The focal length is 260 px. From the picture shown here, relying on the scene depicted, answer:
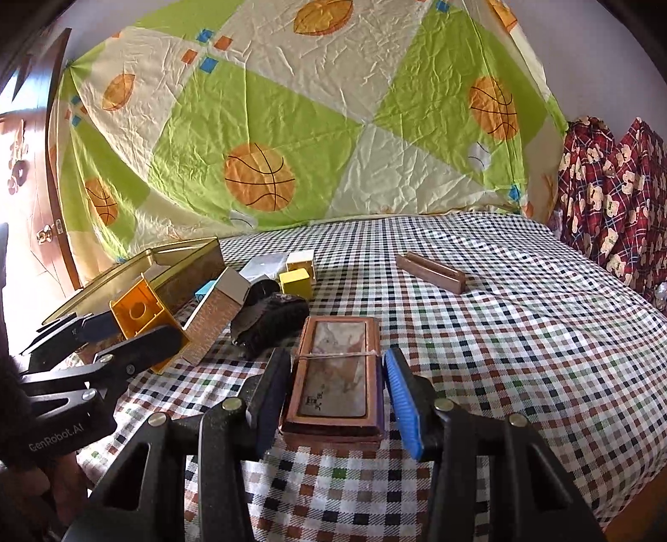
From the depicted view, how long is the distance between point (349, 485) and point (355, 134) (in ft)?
1.775

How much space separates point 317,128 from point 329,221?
20.5cm

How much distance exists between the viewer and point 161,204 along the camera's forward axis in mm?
551

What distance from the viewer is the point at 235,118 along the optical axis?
457 millimetres

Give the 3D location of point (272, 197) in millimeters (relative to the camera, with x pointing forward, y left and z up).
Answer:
(531, 131, 157)

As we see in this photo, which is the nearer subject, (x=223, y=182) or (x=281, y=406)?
(x=281, y=406)

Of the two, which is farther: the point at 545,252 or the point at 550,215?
the point at 550,215

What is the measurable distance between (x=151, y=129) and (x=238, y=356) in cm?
61.4

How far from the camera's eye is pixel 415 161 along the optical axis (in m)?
0.491

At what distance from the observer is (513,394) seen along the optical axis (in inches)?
4.59

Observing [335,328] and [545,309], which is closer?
[335,328]

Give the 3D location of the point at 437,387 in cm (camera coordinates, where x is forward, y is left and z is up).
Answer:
(13.8, -6.4, -7.0)

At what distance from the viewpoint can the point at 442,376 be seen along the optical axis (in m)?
0.146

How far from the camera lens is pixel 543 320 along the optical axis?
0.170 meters

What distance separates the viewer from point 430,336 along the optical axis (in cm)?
18.8

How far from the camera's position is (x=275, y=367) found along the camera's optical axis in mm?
98

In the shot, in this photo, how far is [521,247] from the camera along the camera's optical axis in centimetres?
33.8

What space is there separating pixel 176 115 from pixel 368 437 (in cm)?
67.4

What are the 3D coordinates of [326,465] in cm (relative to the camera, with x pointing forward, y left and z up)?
(10.4, 0.4, -9.8)

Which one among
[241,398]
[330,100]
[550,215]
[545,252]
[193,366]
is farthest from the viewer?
[550,215]

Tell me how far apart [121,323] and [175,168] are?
53.3 centimetres

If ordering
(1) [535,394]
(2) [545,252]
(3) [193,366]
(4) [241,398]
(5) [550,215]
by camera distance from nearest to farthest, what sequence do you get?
(4) [241,398] < (1) [535,394] < (3) [193,366] < (2) [545,252] < (5) [550,215]

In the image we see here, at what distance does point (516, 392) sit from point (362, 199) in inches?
18.76
